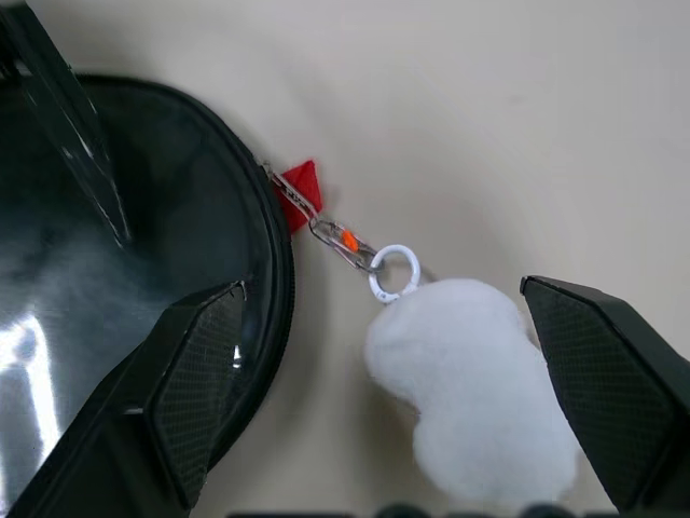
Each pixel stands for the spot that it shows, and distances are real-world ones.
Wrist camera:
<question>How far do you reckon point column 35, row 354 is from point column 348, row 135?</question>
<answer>14.9 centimeters.</answer>
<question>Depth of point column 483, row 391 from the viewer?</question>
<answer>12.5 centimeters.</answer>
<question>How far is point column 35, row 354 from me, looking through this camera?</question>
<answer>13.9 centimeters.</answer>
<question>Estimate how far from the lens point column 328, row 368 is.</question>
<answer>15.2 centimeters.</answer>
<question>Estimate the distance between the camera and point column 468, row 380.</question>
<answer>12.7 centimeters.</answer>
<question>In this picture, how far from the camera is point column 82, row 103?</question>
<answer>13.1 centimeters.</answer>
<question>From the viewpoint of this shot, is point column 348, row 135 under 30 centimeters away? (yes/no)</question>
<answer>Yes.</answer>
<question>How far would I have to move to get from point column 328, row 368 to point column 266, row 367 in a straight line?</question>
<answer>2.5 centimeters.</answer>
